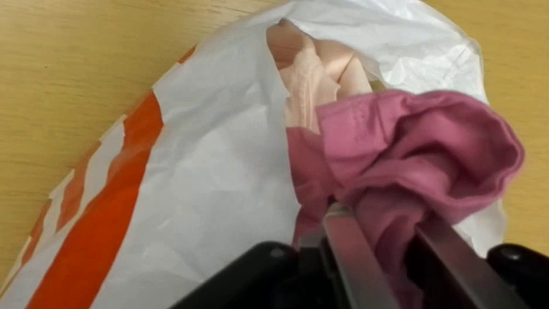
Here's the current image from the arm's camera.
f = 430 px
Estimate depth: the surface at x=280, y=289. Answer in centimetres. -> 11.2
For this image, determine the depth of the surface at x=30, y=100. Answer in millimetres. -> 300
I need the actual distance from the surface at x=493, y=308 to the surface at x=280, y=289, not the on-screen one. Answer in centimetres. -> 5.0
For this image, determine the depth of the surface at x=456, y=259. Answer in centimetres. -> 10.9
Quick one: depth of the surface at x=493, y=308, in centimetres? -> 8.8
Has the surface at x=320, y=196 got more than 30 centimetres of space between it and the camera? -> no
